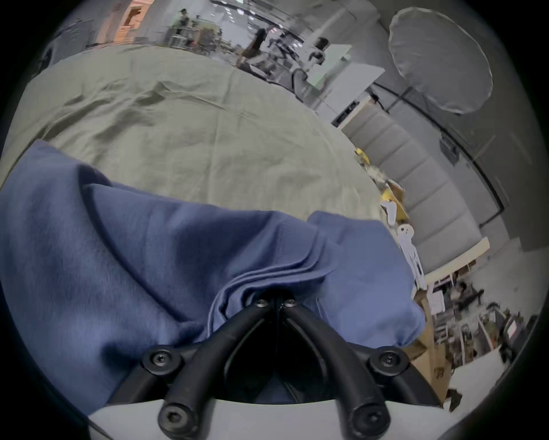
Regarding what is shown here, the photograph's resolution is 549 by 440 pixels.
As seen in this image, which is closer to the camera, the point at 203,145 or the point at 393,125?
the point at 203,145

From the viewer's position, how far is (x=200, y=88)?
0.655ft

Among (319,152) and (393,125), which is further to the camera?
(393,125)

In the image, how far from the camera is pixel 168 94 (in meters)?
0.144

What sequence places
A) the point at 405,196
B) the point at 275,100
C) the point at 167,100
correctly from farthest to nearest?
the point at 405,196
the point at 275,100
the point at 167,100

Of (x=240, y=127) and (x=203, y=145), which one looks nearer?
(x=203, y=145)

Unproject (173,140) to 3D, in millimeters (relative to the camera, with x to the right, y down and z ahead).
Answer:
(-97, -76, 124)

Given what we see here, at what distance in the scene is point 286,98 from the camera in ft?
1.879

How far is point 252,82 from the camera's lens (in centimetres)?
44.2

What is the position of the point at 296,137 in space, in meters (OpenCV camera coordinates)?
(0.046, -0.175, 0.311)

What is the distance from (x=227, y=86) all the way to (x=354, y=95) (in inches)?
110.18

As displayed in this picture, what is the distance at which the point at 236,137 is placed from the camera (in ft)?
0.591

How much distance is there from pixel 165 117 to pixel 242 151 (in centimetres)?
9.8

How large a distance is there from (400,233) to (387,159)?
0.509 meters

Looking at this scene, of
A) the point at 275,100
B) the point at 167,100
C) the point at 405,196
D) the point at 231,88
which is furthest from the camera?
the point at 405,196

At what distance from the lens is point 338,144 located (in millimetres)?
544

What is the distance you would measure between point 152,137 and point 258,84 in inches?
22.26

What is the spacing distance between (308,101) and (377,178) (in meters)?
3.724

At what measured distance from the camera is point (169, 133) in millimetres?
122

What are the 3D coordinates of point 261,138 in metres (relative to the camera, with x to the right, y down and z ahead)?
(-0.020, -0.119, 0.215)

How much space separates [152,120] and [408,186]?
0.951m

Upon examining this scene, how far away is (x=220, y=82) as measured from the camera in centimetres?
26.8

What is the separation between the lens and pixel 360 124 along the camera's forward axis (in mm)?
893
